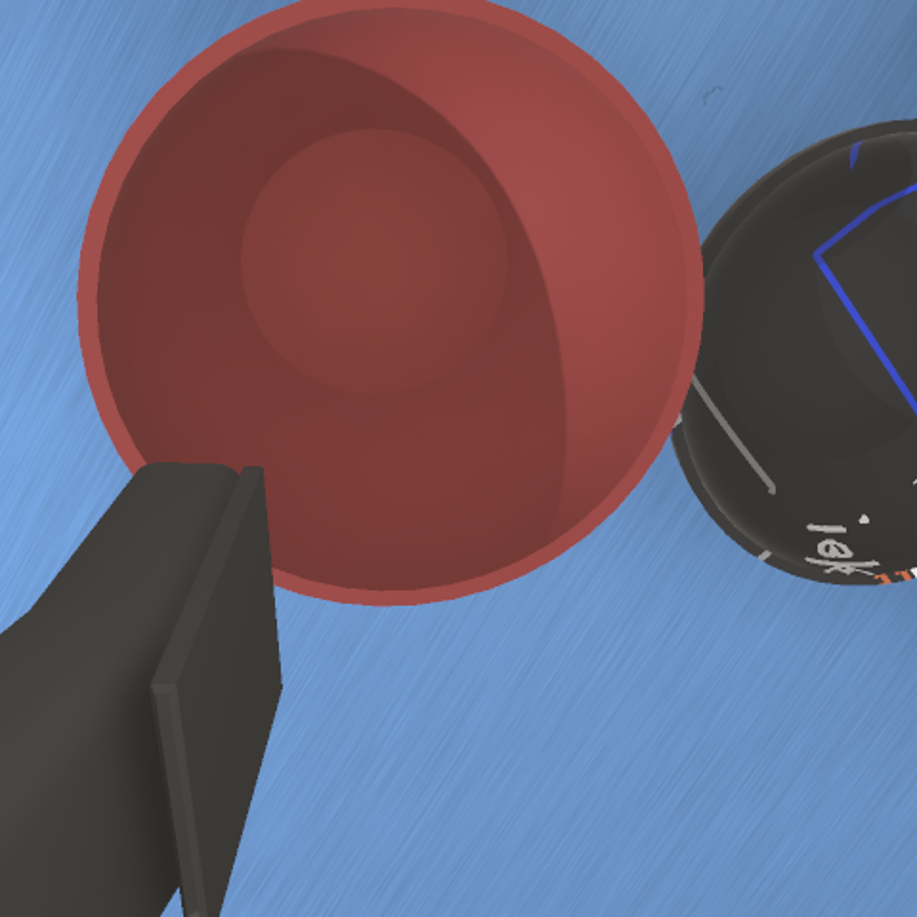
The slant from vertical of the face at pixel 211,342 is 33 degrees.
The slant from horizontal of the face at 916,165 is 50 degrees.
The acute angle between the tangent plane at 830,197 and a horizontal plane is 39 degrees.
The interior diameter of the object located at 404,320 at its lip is 102 millimeters.
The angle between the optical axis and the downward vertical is 20 degrees.
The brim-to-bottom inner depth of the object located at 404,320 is 54 millimeters.
